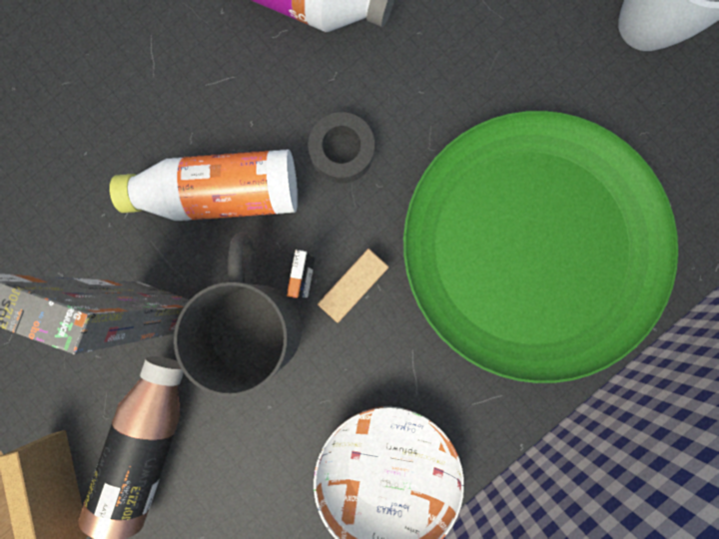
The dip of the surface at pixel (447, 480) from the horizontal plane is 45°.
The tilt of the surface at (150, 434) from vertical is 54°.
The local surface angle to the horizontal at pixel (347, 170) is 1°.
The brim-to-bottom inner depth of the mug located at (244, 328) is 7 cm.
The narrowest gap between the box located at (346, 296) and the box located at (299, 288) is 1 cm.
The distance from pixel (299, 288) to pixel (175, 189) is 12 cm.
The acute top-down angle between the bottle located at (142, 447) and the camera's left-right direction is 72°.
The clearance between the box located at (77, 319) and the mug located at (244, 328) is 1 cm.
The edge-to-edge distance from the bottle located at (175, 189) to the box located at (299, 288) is 4 cm.
